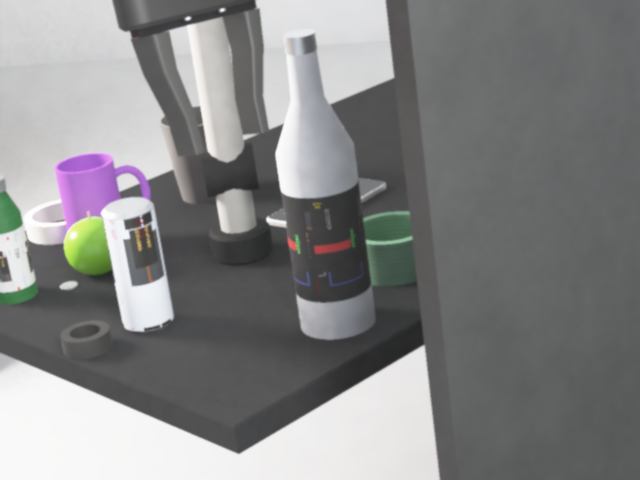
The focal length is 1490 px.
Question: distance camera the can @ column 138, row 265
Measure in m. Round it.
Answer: 1.5

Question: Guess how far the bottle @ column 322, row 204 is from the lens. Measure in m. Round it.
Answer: 1.4

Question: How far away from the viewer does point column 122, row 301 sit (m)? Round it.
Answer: 1.5

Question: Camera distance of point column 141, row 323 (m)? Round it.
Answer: 1.5

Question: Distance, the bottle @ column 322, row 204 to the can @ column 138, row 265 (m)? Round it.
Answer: 0.2

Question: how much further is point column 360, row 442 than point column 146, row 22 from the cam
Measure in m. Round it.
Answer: 1.6

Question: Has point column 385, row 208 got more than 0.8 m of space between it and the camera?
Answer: Yes.

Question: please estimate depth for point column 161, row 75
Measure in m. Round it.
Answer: 1.1

